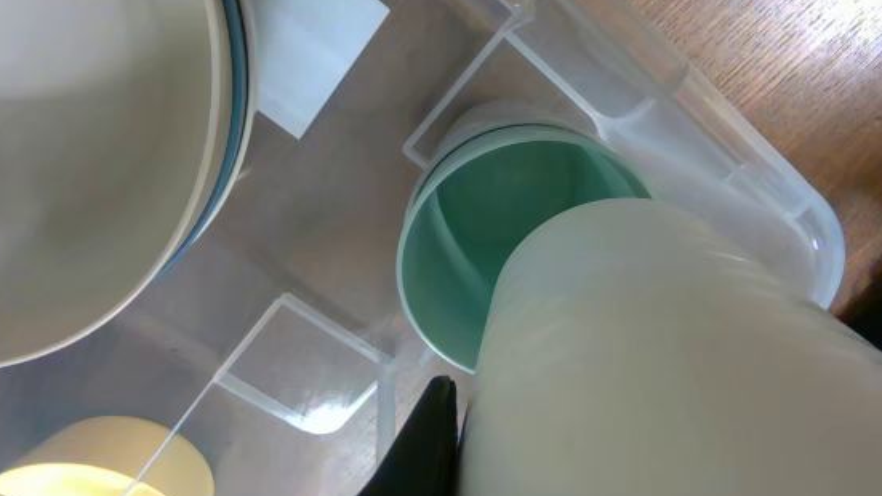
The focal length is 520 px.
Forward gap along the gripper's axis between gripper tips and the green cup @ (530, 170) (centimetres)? 15.2cm
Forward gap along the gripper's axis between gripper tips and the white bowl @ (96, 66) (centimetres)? 13.9cm
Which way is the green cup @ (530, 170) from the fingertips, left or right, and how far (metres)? 0.026m to the right
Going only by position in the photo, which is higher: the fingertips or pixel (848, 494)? The fingertips
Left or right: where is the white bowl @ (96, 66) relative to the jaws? Left
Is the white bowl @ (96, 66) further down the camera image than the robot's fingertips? No
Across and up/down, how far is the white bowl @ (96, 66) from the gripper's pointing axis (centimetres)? 15.0cm to the left / 3.7cm up
